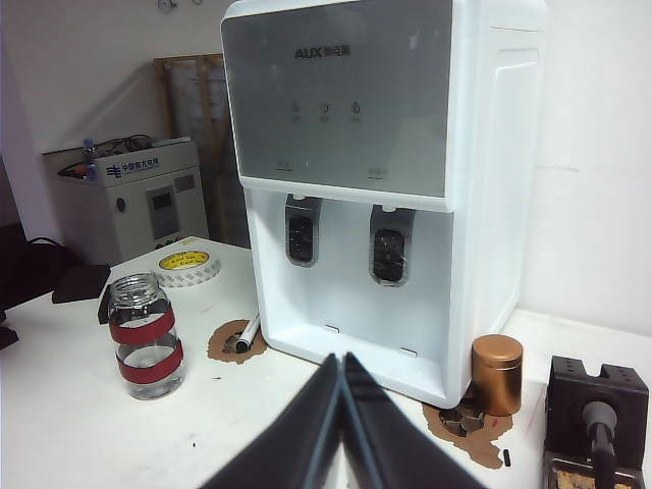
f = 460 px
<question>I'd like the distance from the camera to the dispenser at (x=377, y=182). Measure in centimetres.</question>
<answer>About 40 cm.</answer>
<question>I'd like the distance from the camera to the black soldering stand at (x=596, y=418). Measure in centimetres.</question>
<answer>About 34 cm.</answer>
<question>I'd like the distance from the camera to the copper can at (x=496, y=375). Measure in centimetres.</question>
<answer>About 44 cm.</answer>
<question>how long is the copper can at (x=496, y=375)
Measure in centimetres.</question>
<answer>About 8 cm.</answer>
